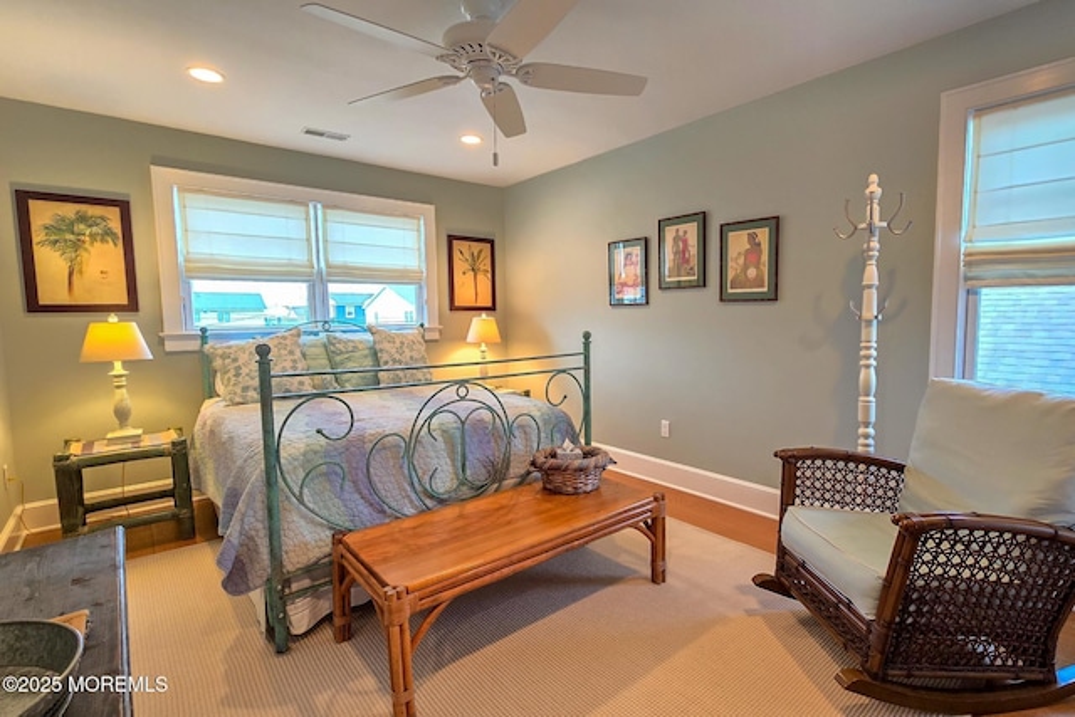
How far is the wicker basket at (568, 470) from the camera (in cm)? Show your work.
Edge pixels: (532, 467), (615, 463)
Physical span ~ 38.5 cm
Apparent span = sqrt((615 - 532)**2 + (467 - 463)**2) = 83 px
Focal length ~ 510 px
Distance from the camera = focal length * physical span / apparent span = 510 * 38.5 / 83 = 236.6 cm
